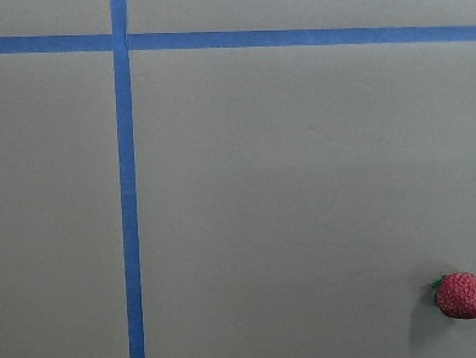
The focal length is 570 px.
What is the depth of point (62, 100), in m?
0.350
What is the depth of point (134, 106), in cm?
35.4
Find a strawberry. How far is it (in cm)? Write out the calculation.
Location: (463, 297)
Endpoints: (456, 272), (467, 318)
Apparent size = √((467 - 456)² + (318 - 272)²) = 47 px
True size ≈ 2.9 cm
Distance = focal length × true size / apparent size = 570 × 2.9 / 47 = 35.2 cm
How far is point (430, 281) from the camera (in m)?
0.377
